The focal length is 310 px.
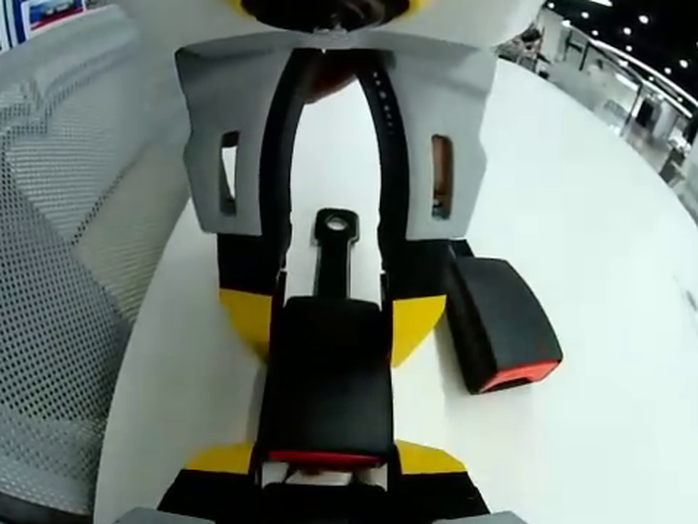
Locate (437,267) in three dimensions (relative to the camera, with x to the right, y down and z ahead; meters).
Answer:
(0.032, 0.002, 0.108)

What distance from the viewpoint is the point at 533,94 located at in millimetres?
691

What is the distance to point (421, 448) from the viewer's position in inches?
3.68

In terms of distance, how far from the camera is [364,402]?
0.110 metres

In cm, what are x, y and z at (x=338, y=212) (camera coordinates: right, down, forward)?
(-0.7, -3.4, 20.8)

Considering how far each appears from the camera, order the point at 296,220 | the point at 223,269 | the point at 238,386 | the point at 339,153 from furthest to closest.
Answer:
the point at 339,153 → the point at 296,220 → the point at 238,386 → the point at 223,269

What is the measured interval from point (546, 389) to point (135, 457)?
22.5 cm

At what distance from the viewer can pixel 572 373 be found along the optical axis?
0.506 feet

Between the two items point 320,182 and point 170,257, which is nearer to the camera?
point 170,257

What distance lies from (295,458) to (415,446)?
0.044m

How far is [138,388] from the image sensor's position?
0.123m

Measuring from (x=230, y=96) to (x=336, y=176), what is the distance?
179 millimetres

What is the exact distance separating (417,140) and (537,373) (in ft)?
0.426

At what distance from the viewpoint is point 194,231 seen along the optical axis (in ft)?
0.648

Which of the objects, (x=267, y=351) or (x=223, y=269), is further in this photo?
(x=267, y=351)

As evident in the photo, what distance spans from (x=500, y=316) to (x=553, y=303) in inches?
3.47

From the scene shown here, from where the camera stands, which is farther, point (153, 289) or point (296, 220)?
point (296, 220)

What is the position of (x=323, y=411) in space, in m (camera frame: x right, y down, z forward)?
(-0.009, 0.055, 0.105)

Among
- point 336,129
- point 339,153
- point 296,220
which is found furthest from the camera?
point 336,129

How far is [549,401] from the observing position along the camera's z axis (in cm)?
14.2

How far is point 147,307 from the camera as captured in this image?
0.154m

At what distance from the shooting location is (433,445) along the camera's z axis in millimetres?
124

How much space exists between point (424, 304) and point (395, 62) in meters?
0.084
